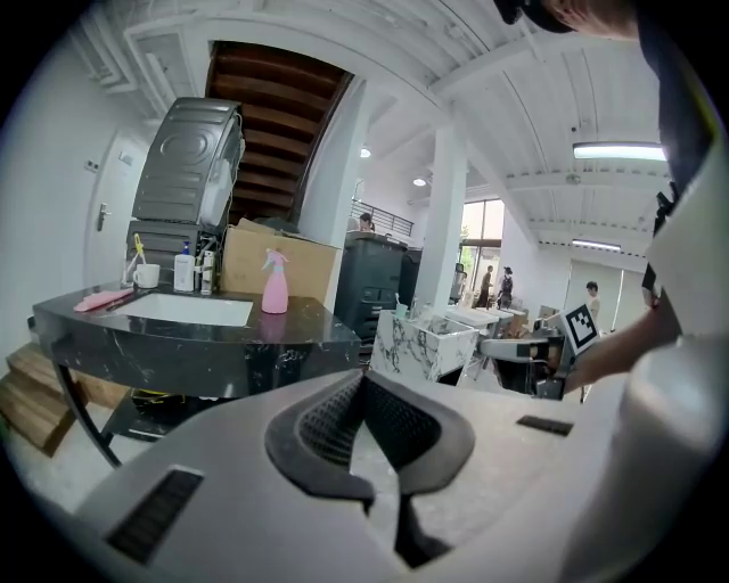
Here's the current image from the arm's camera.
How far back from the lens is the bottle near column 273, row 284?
approx. 0.518 m
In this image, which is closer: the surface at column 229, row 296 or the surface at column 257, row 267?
the surface at column 229, row 296
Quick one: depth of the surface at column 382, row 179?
approx. 5.466 m
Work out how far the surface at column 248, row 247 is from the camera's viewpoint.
approx. 0.662 m
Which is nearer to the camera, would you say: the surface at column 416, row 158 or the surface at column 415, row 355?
the surface at column 415, row 355
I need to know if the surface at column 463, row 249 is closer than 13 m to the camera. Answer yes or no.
yes
